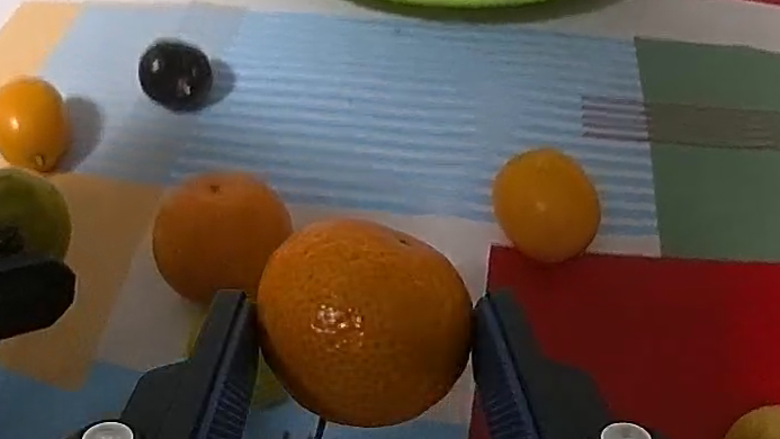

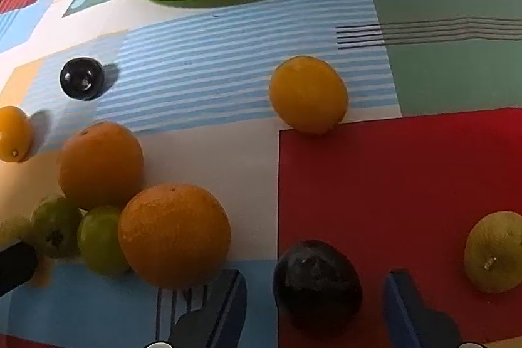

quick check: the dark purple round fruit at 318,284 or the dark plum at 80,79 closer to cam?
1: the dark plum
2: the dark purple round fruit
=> 2
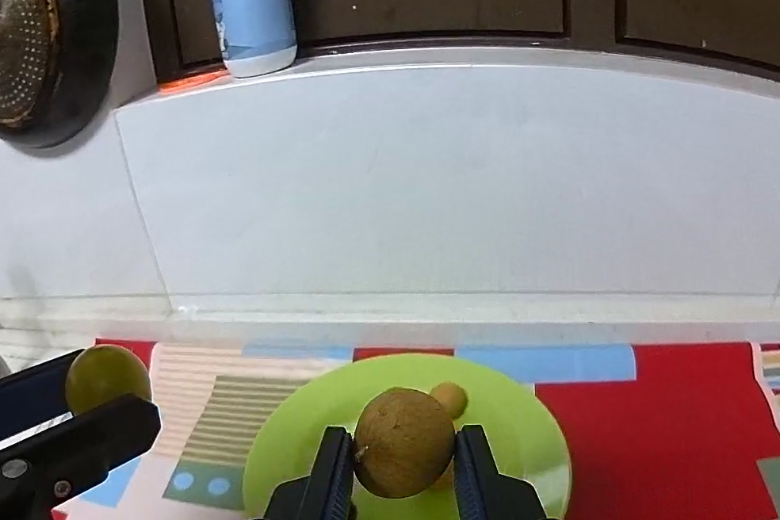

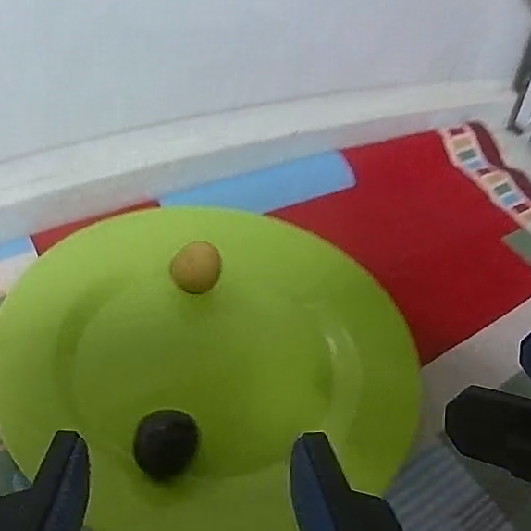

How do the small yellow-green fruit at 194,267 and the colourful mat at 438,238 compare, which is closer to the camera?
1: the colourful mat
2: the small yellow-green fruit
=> 2
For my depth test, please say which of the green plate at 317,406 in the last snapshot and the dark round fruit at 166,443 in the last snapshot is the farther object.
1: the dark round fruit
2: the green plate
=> 2
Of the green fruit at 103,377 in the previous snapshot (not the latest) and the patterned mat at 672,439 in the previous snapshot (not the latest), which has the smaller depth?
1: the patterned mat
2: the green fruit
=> 2
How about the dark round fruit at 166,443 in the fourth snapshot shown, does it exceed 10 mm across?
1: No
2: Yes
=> 2
